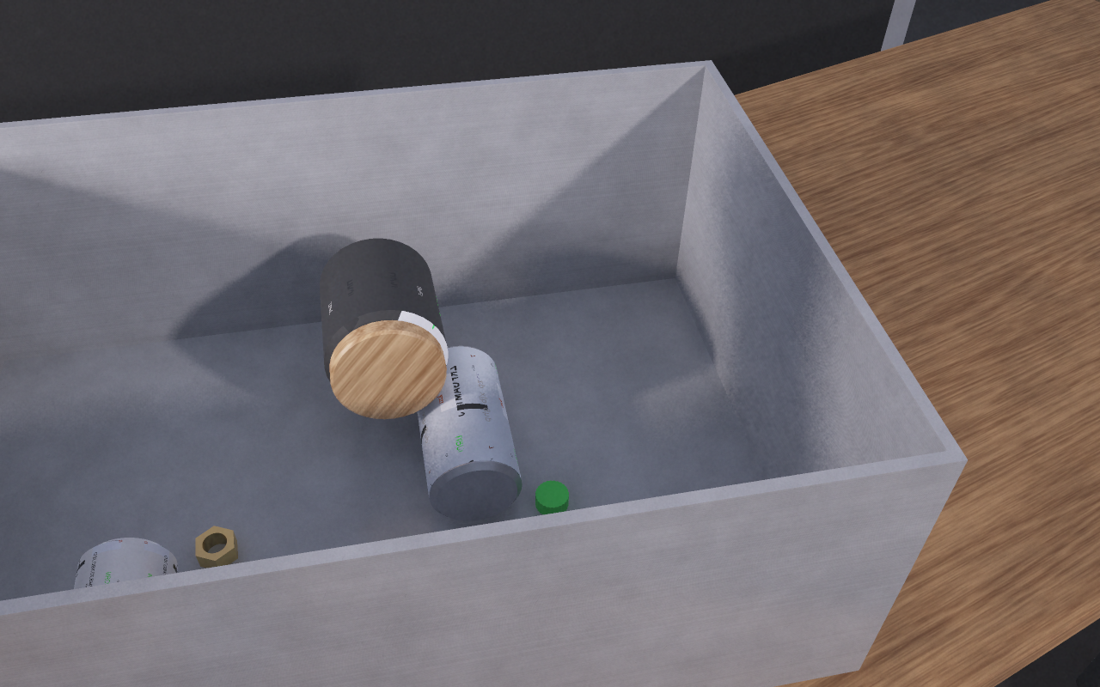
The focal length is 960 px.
The distance between the lens and the jar seen at (381, 330) is 64.4 cm.
The actual distance between the cap seen at (552, 497) and the jar seen at (381, 330) is close to 17.6 cm.
By my estimate, the cap seen at (552, 497) is 70.1 cm from the camera.
Relative to the camera, the nut seen at (215, 539) sits at a depth of 67.8 cm.
Weighing the spot at pixel (297, 94) against the spot at pixel (181, 236) for camera distance, the nearer is the spot at pixel (181, 236).
In camera coordinates, the can seen at (469, 440) has a depth of 66.8 cm.
The z-distance from the camera to the spot at pixel (397, 185) is 76.2 cm.
